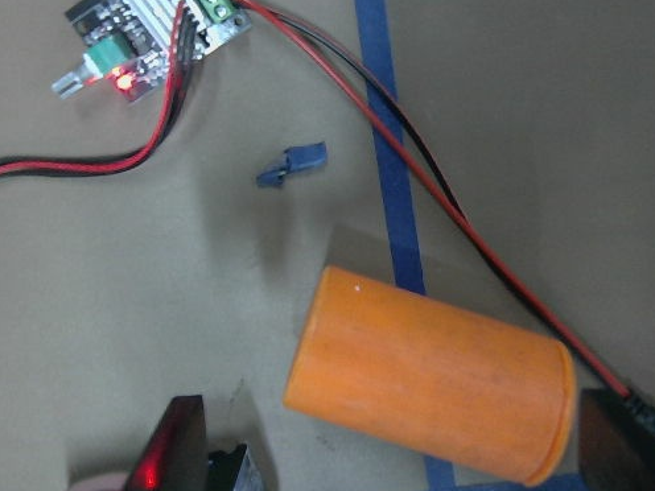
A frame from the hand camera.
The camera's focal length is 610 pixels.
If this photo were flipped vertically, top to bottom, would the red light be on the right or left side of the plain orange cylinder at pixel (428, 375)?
left
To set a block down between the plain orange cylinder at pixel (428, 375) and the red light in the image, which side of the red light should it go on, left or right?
right
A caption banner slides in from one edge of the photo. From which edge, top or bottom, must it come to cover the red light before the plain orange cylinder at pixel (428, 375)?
top
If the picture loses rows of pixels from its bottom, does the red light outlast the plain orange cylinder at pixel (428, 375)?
yes
